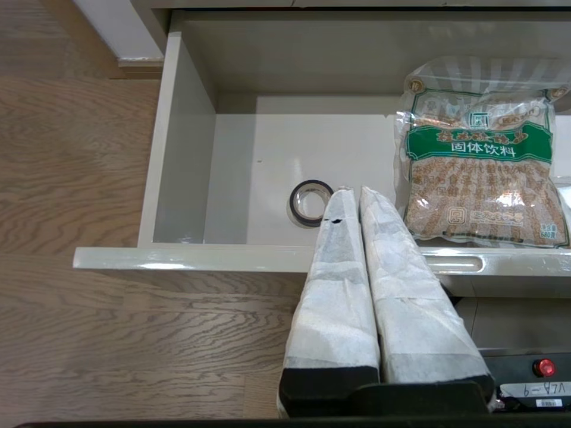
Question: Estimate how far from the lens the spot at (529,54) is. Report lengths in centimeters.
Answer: 48.0

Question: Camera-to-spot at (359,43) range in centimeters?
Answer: 48.8

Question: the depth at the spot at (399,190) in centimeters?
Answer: 55.4

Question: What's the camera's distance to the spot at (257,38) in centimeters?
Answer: 49.5

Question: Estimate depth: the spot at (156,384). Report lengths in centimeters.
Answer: 92.1

